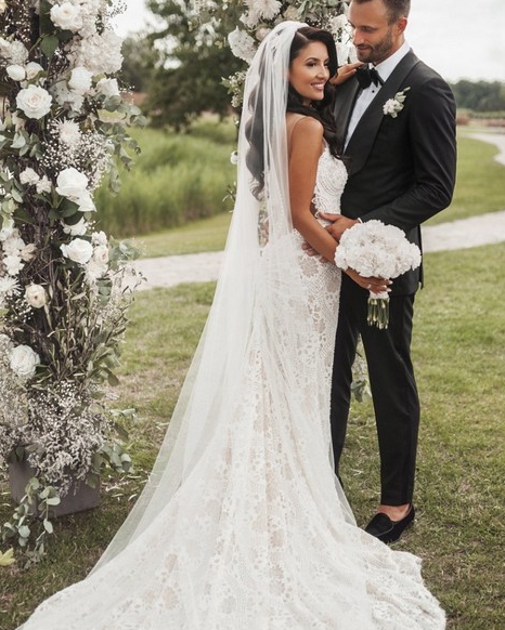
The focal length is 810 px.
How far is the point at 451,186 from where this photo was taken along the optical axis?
3.56 m

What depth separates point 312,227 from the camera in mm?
3475

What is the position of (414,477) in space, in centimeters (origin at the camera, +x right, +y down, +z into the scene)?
(85, 85, 420)

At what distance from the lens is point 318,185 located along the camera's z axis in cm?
355

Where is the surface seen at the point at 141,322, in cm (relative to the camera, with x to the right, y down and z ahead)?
(-103, 7, 749)

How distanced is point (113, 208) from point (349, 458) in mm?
9272

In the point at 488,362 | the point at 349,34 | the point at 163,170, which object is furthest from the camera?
the point at 163,170

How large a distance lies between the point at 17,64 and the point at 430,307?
18.2 ft

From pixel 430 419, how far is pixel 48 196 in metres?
2.97

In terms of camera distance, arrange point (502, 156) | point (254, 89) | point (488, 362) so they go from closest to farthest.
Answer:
point (254, 89), point (488, 362), point (502, 156)

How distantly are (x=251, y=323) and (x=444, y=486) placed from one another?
167 cm

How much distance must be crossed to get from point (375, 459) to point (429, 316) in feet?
10.6

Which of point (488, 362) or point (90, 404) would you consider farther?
point (488, 362)

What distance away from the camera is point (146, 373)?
6162mm

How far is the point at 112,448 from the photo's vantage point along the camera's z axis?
13.1 feet

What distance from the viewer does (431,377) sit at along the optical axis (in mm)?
6108

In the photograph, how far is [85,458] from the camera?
12.7 ft

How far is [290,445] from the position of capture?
3374mm

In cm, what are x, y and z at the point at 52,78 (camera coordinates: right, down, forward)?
(-86, -102, 350)

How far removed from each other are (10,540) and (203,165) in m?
14.9

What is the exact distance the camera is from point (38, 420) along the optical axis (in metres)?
3.80

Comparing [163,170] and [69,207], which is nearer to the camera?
[69,207]

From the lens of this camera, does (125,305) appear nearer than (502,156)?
Yes
